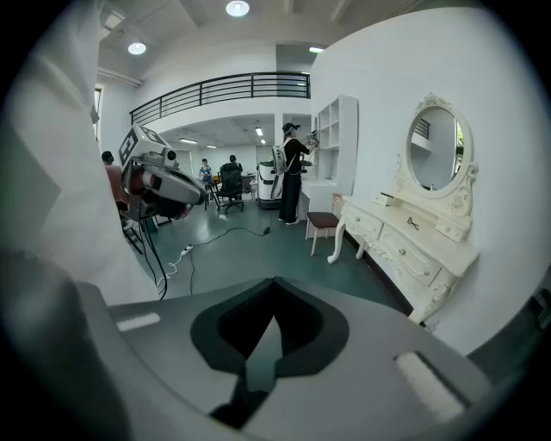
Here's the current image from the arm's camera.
### Please give distance of the spot at pixel <174, 278> from the person @ <293, 173>.
2.09 m.

### Please give distance of the spot at pixel <261, 206> from the spot at pixel <224, 284>.
2.09 m.

### Please give distance of the spot at pixel <304, 110> from the spot at pixel <254, 274>.
3.76 m.

### Please give distance of the spot at pixel <230, 269> from the spot at pixel <158, 227>.
2.22 m.

### Please compare the spot at pixel <230, 269> and the spot at pixel <158, 227> and say which is nearer to the camera.
The spot at pixel <230, 269>.

### Tell me the distance from the camera to the spot at pixel <254, 274>.
1.27 m.

